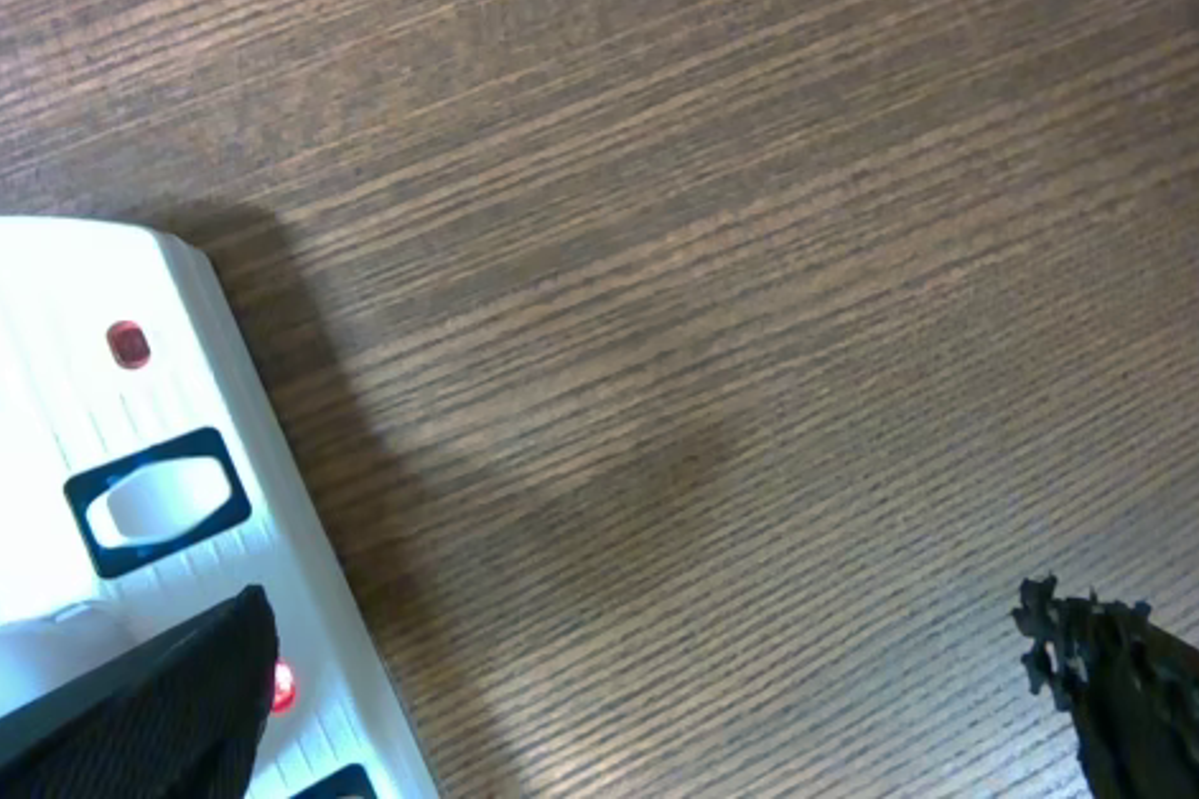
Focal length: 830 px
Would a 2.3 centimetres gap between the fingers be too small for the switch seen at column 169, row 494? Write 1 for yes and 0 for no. 0
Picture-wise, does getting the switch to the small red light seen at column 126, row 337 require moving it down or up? up
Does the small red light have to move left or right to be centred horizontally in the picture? right
